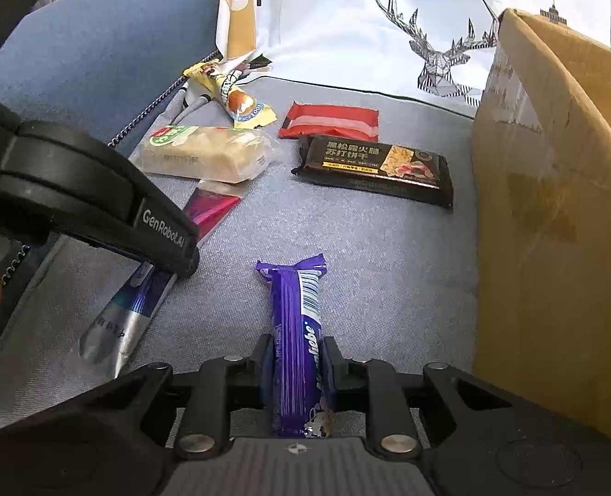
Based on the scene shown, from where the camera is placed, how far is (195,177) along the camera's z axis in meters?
0.248

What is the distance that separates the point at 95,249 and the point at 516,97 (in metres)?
0.291

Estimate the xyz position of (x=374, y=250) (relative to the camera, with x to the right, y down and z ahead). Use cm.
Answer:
(4.2, 0.1, 20.9)

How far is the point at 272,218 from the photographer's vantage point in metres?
0.227

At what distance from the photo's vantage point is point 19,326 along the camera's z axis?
0.542 feet

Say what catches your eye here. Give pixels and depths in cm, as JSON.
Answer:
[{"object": "purple chocolate bar", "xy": [297, 323], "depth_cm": 13.6}, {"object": "cardboard box", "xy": [568, 213], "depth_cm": 9.3}]

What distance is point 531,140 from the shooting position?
134 mm

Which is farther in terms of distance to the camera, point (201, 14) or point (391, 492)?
point (201, 14)

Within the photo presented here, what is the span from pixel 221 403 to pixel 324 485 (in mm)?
33

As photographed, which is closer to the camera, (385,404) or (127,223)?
(385,404)

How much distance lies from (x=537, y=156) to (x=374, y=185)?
4.79 inches

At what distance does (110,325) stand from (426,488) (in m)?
0.181

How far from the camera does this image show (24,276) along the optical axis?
7.01 inches

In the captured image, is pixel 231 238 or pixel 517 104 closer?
pixel 517 104

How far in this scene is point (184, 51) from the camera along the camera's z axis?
30.2cm

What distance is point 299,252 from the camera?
8.22 inches

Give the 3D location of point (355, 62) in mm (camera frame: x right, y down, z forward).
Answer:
(62, -229, 376)

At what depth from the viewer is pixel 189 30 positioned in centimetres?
29.8
